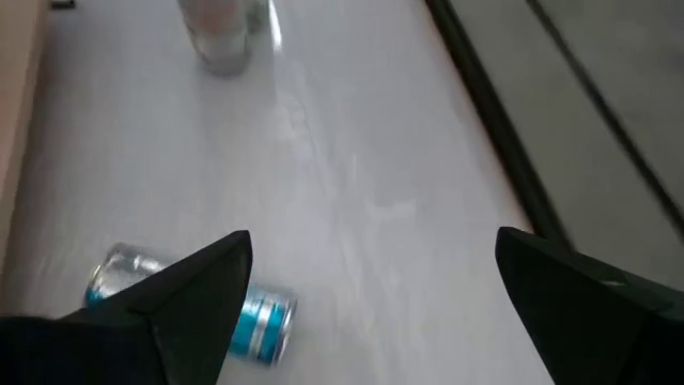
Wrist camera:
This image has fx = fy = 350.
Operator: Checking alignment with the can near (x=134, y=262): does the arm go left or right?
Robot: Left.
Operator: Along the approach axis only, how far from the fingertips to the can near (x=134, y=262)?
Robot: Approx. 10.4 cm.
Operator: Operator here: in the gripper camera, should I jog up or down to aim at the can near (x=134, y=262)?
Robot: Down.
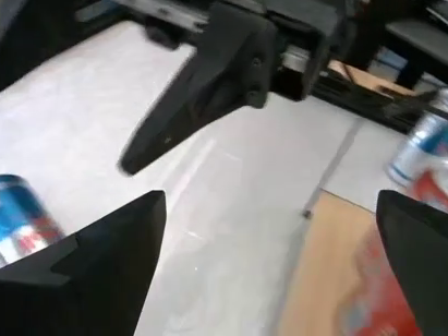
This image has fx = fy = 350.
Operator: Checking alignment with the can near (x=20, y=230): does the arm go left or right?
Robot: Left.
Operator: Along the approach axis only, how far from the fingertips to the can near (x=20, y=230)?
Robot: Approx. 14.1 cm.
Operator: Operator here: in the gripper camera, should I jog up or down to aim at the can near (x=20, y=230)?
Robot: Down.
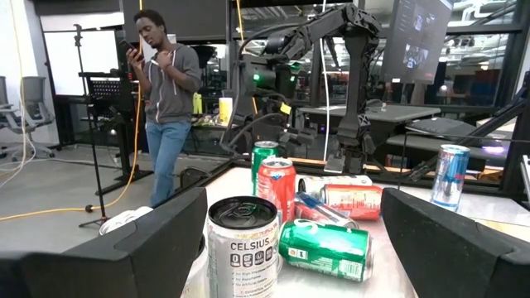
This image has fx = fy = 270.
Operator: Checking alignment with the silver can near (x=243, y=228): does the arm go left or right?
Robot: Left.
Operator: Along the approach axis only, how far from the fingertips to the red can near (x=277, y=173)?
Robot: Approx. 29.1 cm.
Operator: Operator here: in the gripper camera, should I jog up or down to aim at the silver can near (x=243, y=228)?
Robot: Down.
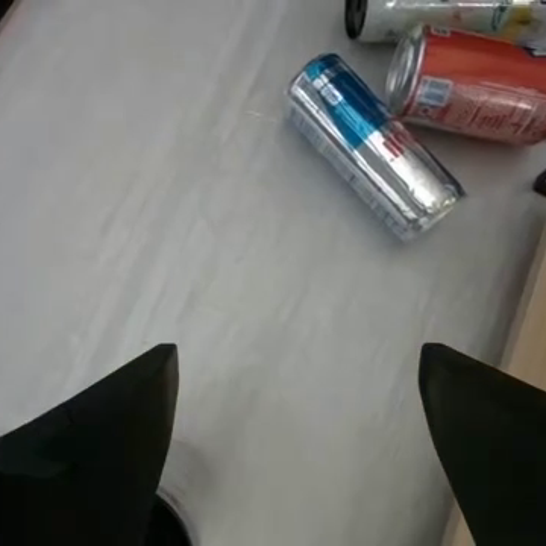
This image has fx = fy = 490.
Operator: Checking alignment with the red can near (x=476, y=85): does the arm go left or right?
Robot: Right.
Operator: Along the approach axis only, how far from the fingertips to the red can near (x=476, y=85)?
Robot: Approx. 24.4 cm.
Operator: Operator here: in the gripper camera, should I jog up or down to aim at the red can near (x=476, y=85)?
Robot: Up.
